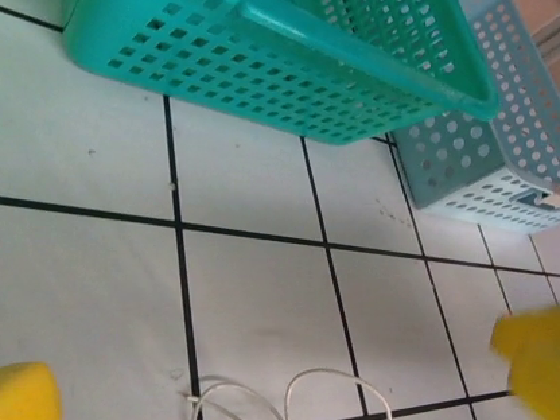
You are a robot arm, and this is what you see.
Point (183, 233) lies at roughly 26.0 cm from the camera.
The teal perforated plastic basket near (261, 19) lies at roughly 19.6 cm from the camera.
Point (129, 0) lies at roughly 20.9 cm from the camera.
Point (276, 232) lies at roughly 30.1 cm from the camera.
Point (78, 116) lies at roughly 25.2 cm from the camera.
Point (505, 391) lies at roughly 37.3 cm from the camera.
